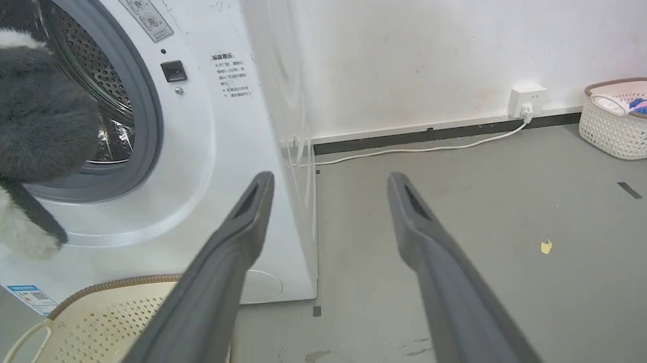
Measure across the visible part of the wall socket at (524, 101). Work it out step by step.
Real size ≈ 11.0 cm
Edge pixels: (509, 101), (546, 101)
Size in the image = 546 - 509 = 37 px
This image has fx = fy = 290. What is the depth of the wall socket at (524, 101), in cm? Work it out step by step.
Depth = focal length × real size / size in the image = 290 × 11.0 / 37 = 86.2 cm
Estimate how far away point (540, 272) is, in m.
0.560
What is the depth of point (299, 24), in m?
0.768
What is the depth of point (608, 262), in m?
0.553
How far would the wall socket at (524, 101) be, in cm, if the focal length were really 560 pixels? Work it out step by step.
Depth = focal length × real size / size in the image = 560 × 11.0 / 37 = 166.5 cm
